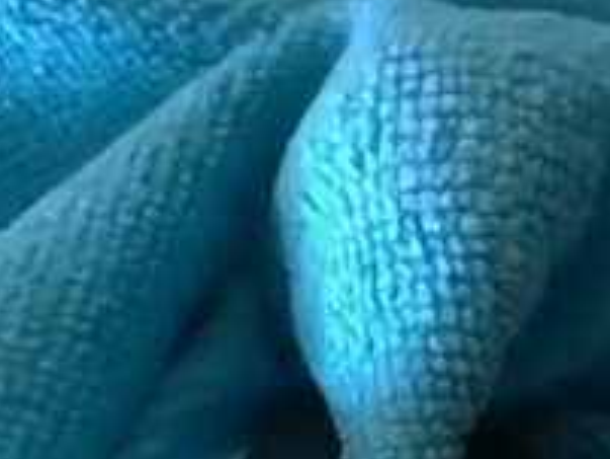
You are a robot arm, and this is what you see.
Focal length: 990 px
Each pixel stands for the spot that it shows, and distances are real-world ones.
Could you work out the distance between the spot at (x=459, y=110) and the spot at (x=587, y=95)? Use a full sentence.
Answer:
The real-world distance between the spot at (x=459, y=110) and the spot at (x=587, y=95) is approximately 0.012 meters.
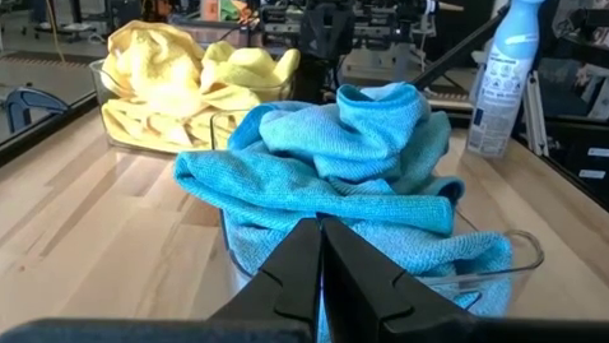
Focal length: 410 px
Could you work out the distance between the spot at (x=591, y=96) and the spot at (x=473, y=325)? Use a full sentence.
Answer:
The real-world distance between the spot at (x=591, y=96) and the spot at (x=473, y=325) is approximately 3.150 meters.
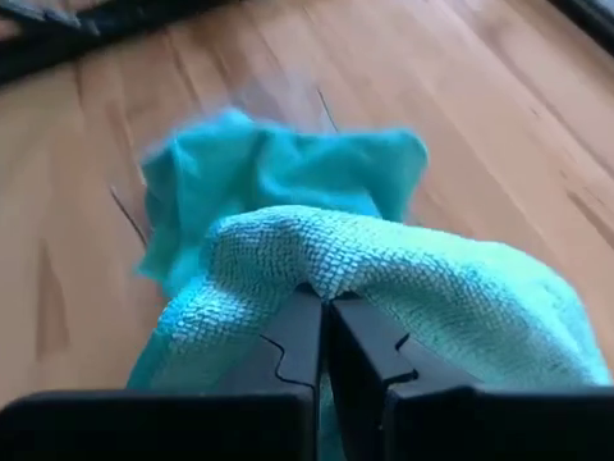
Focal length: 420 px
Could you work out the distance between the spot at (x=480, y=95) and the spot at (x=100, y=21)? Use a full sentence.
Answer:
The real-world distance between the spot at (x=480, y=95) and the spot at (x=100, y=21) is approximately 0.448 meters.
